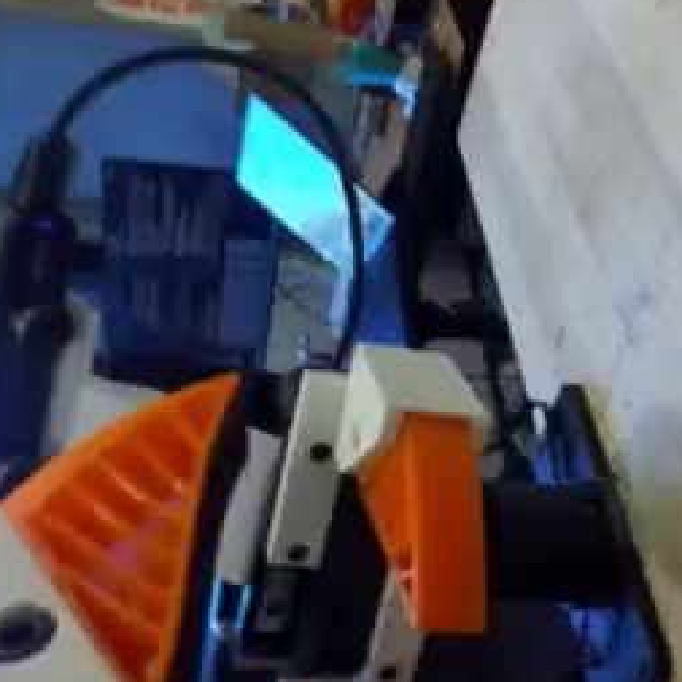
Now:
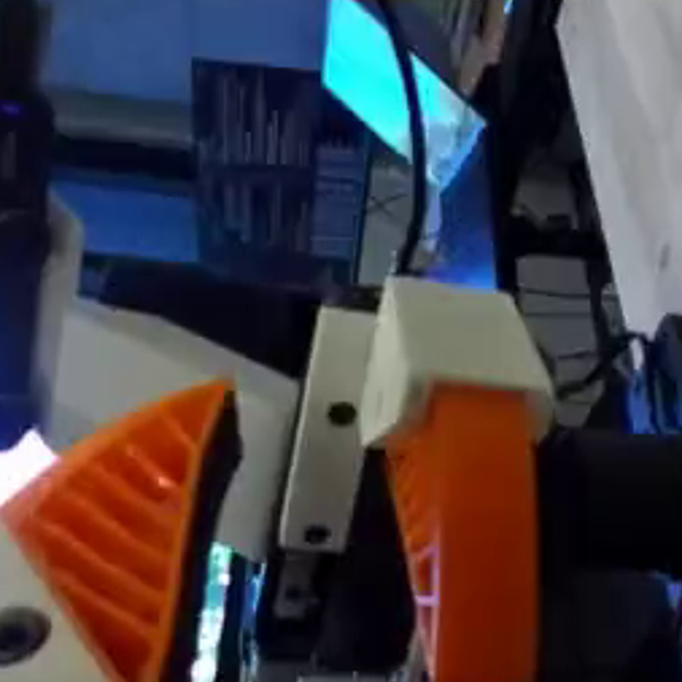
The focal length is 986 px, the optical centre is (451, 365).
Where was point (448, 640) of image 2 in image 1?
[420, 603]
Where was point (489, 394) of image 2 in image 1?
[446, 424]
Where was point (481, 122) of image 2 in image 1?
[389, 218]
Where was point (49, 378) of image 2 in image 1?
[61, 441]
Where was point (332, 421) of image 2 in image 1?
[313, 457]
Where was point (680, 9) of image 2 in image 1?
[564, 130]
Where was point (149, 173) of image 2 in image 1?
hidden
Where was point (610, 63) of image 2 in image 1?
[507, 171]
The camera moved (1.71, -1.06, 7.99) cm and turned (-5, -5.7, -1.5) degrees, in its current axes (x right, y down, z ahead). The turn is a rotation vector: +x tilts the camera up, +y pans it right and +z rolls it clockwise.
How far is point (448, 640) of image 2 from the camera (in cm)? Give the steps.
Match in image 1: (420, 603)
Lens distortion: small
Without the rotation = (420, 603) rotated by (5, 5.7, 1.5) degrees = (513, 514)
Parallax in y = 514 - 640 = -126 px
Pixels from centre = 514 - 365 = 149 px
Depth = (focal length * move down - pixels from centre * move ahead) / parallax = (986 * (-1.06) - 149 * 7.99) / (-126) = (-1045.16 - 1190.51) / (-126) = -2235.67 / (-126) = 17.7 cm
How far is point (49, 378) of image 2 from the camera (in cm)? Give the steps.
Match in image 1: (61, 441)
Lens distortion: small
Without the rotation = (61, 441) rotated by (5, 5.7, 1.5) degrees = (171, 345)
Parallax in x = 171 - 49 = 122 px
Pixels from centre = 171 - 451 = -280 px
Depth = (focal length * move right - pixels from centre * move ahead) / parallax = (986 * 1.71 - (-280) * 7.99) / 122 = (1686.06 - (-2237.2)) / 122 = 3923.26 / 122 = 32.2 cm
